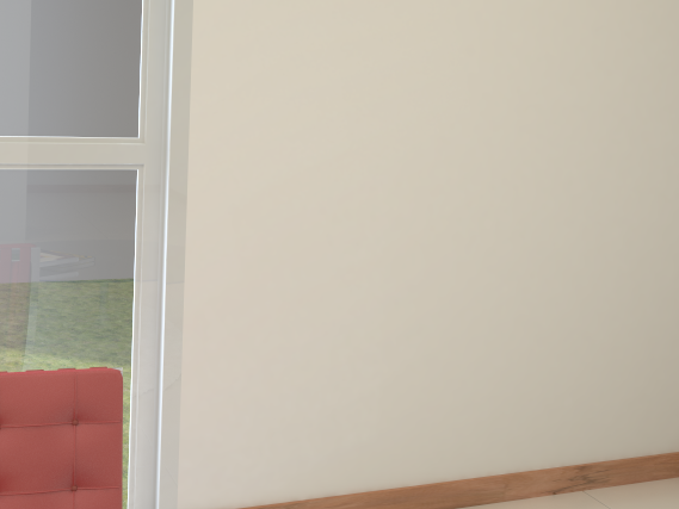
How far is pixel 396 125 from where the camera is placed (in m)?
3.49

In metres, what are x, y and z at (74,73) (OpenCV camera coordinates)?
(-0.79, -0.54, 3.14)

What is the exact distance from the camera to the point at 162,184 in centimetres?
329

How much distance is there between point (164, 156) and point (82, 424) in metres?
1.10

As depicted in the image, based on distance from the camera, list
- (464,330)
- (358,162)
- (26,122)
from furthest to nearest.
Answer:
(464,330)
(358,162)
(26,122)

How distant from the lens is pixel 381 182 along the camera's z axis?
138 inches

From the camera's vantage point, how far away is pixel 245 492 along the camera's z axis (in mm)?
3511

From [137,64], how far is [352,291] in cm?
102

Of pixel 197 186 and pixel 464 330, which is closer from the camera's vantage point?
pixel 197 186

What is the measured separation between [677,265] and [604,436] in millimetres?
700

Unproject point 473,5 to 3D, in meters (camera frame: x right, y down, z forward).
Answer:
(0.46, -0.85, 3.52)

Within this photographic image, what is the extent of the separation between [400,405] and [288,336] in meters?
0.49

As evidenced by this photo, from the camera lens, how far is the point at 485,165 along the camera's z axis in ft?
11.9

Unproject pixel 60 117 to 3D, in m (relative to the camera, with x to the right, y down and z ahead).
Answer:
(-0.83, -0.41, 3.15)

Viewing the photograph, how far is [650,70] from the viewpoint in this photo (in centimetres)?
384

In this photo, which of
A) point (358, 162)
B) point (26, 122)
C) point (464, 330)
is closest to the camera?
point (26, 122)

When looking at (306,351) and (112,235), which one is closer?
(112,235)

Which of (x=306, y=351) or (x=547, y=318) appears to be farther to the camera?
(x=547, y=318)

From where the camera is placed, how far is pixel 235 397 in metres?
3.44

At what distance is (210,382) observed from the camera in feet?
11.2

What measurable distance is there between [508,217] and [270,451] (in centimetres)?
113

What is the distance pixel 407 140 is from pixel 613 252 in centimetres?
95

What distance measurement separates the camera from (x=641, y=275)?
3970 millimetres
